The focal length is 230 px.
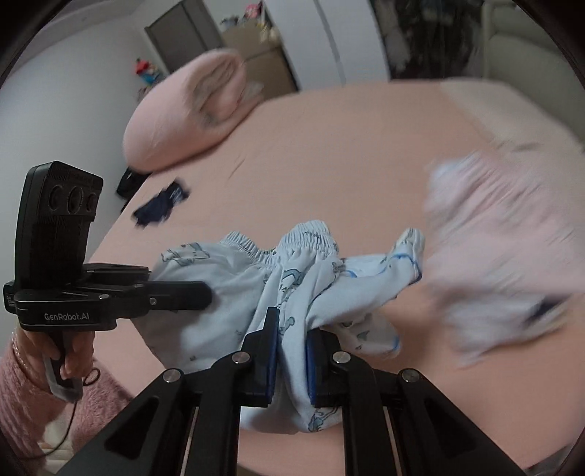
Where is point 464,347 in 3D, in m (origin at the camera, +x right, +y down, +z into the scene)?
(0.226, 0.126, 0.211)

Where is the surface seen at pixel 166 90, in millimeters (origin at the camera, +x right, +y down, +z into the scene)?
(-525, -680, 674)

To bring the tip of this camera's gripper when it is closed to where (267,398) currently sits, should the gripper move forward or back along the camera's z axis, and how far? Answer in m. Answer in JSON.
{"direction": "back", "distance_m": 0.063}

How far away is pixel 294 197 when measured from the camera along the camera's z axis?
506mm

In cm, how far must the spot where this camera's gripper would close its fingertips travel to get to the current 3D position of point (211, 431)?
8.9

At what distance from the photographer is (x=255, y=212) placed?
522 mm

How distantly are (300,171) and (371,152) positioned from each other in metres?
0.193

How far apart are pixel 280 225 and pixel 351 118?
0.504 m

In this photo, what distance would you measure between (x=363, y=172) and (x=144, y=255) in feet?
2.158

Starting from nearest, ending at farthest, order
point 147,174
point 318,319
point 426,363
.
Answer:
point 318,319
point 426,363
point 147,174

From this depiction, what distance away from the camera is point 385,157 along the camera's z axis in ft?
1.611

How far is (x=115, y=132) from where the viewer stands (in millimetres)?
1506

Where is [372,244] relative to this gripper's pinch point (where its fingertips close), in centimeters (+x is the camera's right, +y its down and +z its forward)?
(13.7, -4.7, 24.0)

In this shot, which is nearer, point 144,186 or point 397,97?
point 397,97

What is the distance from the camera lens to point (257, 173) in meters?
0.626

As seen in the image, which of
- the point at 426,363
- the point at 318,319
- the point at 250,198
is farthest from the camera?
the point at 250,198

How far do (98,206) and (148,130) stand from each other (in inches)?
55.24

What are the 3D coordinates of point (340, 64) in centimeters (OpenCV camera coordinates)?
(39.7, -147.8, 131.5)

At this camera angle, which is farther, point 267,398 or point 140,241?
point 140,241

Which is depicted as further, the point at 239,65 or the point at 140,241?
the point at 239,65

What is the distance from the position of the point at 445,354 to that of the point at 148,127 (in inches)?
46.28

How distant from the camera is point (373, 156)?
50.8 centimetres

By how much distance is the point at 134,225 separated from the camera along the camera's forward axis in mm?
761

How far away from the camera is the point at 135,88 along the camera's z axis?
59.66 inches

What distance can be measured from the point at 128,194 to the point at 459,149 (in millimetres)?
2285

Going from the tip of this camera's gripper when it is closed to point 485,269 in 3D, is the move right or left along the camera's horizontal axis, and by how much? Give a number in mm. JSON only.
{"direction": "right", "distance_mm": 192}

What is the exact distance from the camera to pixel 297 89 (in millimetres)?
1626
